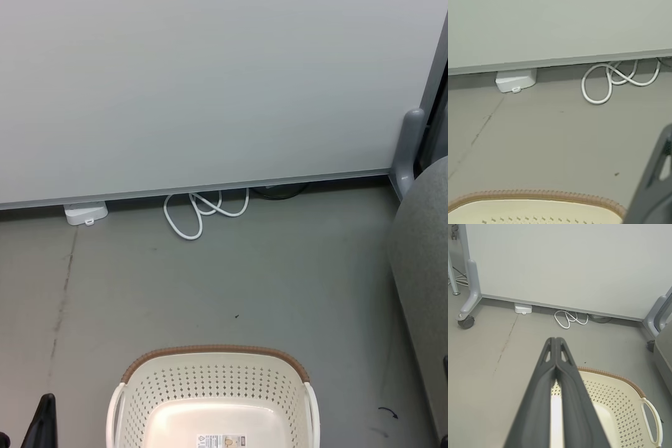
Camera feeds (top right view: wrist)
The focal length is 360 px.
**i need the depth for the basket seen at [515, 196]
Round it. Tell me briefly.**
Maybe 51 centimeters.

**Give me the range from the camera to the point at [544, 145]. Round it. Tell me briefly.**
80 centimeters or so.

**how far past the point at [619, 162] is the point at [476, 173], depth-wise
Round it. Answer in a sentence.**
The point at [476, 173] sits 12 centimeters further back.

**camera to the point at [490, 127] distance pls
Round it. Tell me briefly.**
Roughly 91 centimeters from the viewpoint.

